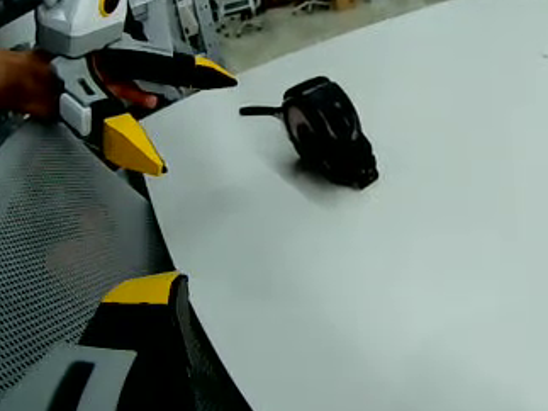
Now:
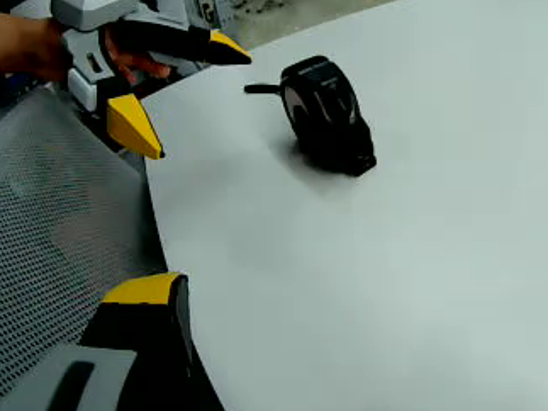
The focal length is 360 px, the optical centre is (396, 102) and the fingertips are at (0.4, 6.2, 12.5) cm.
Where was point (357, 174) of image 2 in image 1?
[360, 187]
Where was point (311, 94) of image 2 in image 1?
[315, 112]
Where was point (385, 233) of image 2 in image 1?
[392, 241]
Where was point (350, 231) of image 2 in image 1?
[354, 244]
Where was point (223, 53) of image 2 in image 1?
[209, 77]
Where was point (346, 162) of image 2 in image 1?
[350, 176]
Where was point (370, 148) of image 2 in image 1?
[372, 162]
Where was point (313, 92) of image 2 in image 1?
[317, 111]
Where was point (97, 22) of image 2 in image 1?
[85, 49]
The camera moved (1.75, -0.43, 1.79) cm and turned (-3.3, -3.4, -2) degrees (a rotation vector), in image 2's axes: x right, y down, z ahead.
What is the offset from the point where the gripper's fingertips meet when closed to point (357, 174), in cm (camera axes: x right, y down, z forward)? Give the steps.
In image 1: (360, 187)
Lens distortion: small
Corrected for the turn = (360, 187) rotated by (3.3, 3.4, 2) degrees = (379, 164)
Disparity in x = 379 - 357 = 22 px
Pixels from centre = 379 - 396 = -17 px
Depth = (focal length * move right - pixels from centre * move ahead) / disparity = (360 * 1.75 - (-17) * 1.79) / 22 = (630 - (-30.43)) / 22 = 660.43 / 22 = 30.0 cm
Right of the camera ~ -3.4 cm
Down from the camera ~ 6.1 cm
From the fingertips = (right, down, depth) - fingertips = (-3.4, 6.1, 30.0) - (0.4, 6.2, 12.5) = (-3.8, -0.1, 17.5) cm
Between the fingers? no
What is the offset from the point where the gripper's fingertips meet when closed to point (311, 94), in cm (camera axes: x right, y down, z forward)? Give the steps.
In image 1: (315, 112)
Lens distortion: small
Corrected for the turn = (315, 112) rotated by (3.3, 3.4, 2) degrees = (337, 89)
Disparity in x = 337 - 311 = 26 px
Pixels from centre = 337 - 396 = -59 px
Depth = (focal length * move right - pixels from centre * move ahead) / disparity = (360 * 1.75 - (-59) * 1.79) / 26 = (630 - (-105.61)) / 26 = 735.61 / 26 = 28.3 cm
Right of the camera ~ -6.9 cm
Down from the camera ~ -0.6 cm
From the fingertips = (right, down, depth) - fingertips = (-6.9, -0.6, 28.3) - (0.4, 6.2, 12.5) = (-7.3, -6.8, 15.8) cm
Between the fingers? no
